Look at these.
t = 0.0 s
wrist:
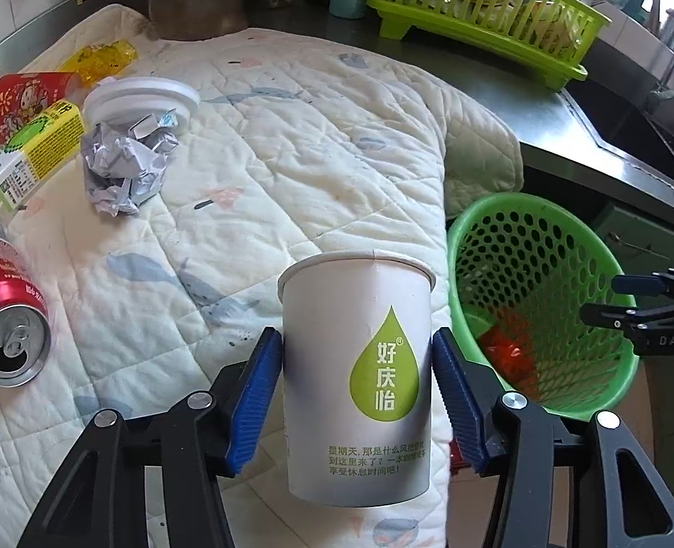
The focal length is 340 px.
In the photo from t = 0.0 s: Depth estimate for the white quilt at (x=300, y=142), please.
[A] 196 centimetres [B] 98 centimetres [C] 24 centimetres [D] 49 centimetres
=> [C]
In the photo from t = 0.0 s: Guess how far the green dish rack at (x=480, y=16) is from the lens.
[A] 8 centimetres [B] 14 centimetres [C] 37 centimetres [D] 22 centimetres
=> [C]
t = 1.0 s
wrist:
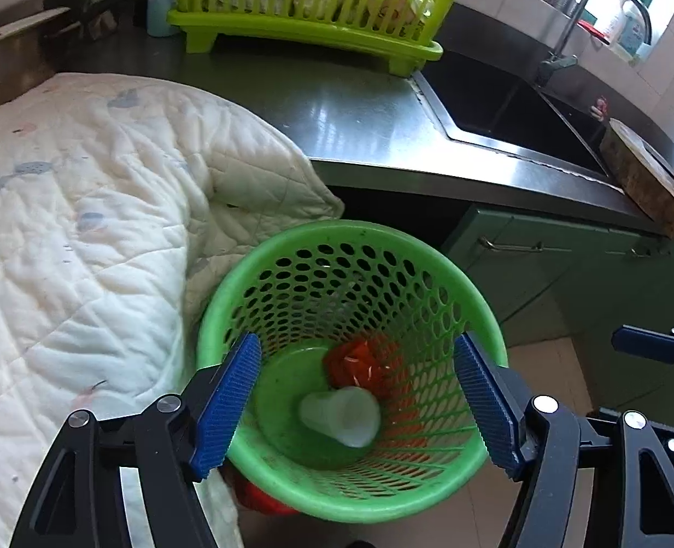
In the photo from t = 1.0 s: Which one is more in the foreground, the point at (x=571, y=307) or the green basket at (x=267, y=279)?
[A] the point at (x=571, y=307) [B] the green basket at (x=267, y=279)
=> [B]
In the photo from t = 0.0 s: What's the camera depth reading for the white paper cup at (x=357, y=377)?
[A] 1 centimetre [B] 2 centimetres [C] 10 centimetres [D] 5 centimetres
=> [C]
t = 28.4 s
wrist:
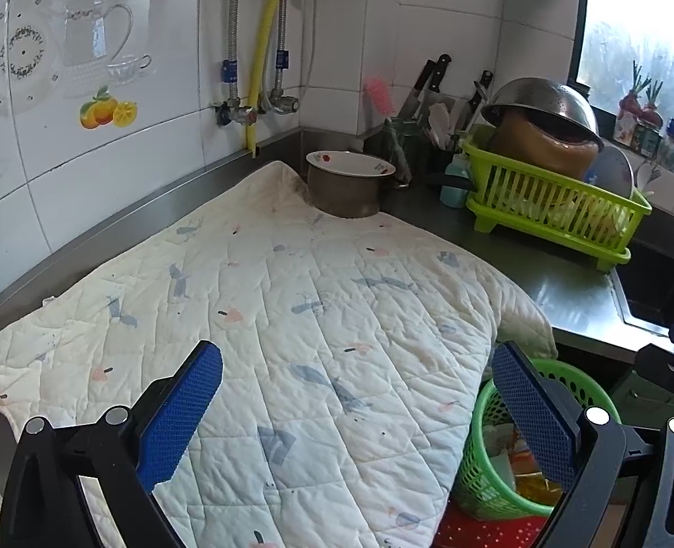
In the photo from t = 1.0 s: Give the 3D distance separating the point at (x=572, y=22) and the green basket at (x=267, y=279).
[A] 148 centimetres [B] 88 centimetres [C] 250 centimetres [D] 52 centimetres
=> [B]
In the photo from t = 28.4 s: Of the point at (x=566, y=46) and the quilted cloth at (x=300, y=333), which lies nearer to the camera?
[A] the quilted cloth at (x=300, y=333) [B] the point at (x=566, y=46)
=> [A]
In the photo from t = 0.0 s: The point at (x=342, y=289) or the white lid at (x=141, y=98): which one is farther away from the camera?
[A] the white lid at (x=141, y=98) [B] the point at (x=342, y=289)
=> [A]
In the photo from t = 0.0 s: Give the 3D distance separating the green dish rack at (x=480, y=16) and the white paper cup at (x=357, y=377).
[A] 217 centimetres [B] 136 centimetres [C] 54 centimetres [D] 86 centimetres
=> [C]
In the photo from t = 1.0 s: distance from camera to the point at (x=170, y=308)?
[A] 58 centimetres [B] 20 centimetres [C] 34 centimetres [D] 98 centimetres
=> [B]
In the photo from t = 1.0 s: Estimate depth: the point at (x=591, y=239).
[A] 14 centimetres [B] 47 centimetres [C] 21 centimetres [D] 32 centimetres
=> [B]
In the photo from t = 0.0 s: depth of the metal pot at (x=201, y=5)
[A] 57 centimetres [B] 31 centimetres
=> [B]
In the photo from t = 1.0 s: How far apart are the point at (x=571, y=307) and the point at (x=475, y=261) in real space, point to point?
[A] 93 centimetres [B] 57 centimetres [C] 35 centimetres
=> [B]
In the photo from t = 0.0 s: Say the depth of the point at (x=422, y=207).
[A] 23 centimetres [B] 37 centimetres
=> [A]
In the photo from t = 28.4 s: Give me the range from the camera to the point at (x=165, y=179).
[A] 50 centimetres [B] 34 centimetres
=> [A]
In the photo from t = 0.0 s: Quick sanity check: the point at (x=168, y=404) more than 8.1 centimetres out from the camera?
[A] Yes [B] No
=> [A]
